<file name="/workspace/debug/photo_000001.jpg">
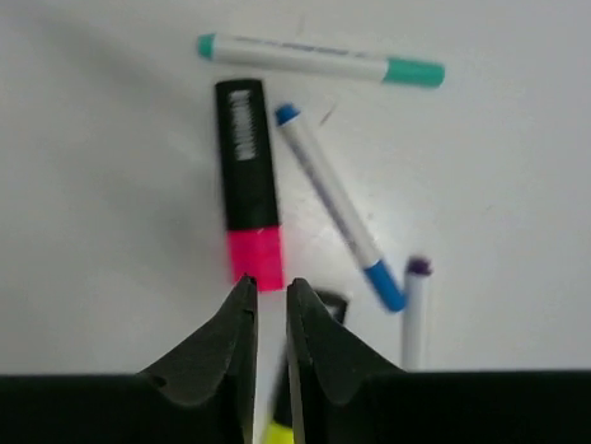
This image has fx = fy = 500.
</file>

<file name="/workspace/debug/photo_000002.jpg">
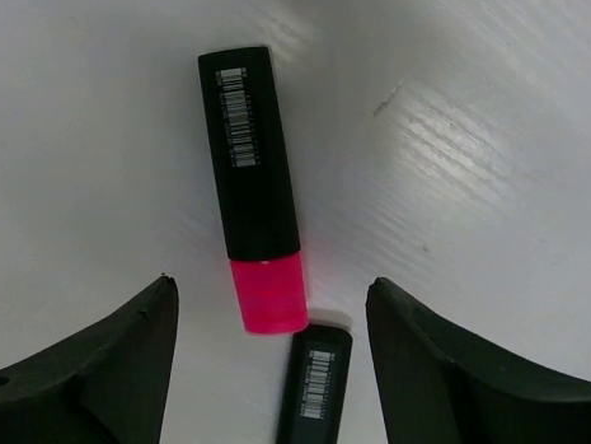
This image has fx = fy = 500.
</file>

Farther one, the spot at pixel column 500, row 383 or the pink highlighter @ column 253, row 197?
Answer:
the pink highlighter @ column 253, row 197
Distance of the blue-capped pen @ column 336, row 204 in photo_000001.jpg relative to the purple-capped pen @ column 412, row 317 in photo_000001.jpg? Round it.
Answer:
3 in
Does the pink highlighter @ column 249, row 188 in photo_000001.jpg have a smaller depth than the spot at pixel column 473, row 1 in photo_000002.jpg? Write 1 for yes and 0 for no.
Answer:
0
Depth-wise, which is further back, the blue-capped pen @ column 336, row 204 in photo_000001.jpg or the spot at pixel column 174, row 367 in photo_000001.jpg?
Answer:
the blue-capped pen @ column 336, row 204 in photo_000001.jpg
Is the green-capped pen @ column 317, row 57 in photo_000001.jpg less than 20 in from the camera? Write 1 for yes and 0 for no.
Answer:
1
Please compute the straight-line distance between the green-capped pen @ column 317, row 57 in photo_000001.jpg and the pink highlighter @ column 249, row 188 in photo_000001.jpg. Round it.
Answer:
3 in
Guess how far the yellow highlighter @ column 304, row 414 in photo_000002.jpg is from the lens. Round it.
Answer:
8 in
